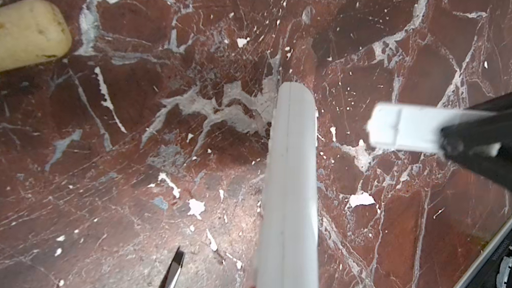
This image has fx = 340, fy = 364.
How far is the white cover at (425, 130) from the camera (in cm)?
17.0
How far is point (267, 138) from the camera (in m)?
0.22
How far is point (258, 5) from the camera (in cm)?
20.9
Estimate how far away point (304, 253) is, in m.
0.10
